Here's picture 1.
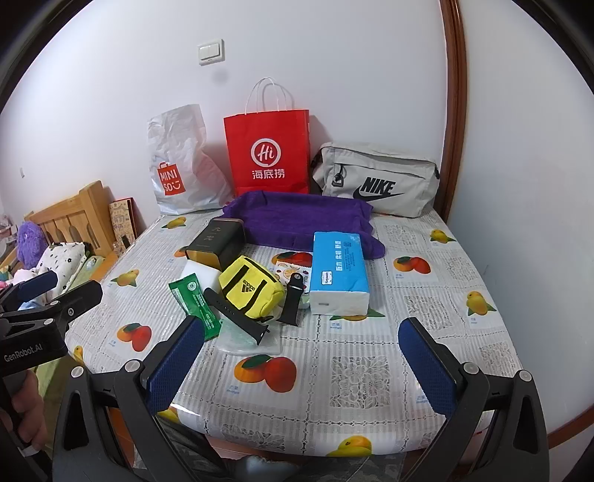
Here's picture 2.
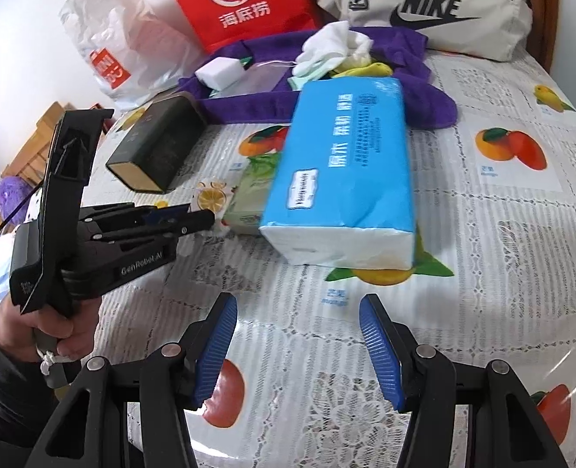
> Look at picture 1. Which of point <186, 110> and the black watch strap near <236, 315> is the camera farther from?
Probably point <186, 110>.
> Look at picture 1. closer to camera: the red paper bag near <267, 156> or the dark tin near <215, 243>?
It's the dark tin.
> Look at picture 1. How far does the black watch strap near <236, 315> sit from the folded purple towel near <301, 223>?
roughly 319 millimetres
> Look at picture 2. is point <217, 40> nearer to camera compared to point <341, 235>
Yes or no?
No
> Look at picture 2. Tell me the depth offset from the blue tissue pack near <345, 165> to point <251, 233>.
Around 66 millimetres deeper.
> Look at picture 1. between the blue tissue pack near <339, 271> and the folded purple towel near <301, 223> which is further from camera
The folded purple towel is the more distant one.
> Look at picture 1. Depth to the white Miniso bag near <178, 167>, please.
Approximately 527 millimetres.
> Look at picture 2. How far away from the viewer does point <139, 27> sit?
Roughly 324 millimetres.
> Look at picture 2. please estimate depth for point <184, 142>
I'd estimate 299 millimetres.
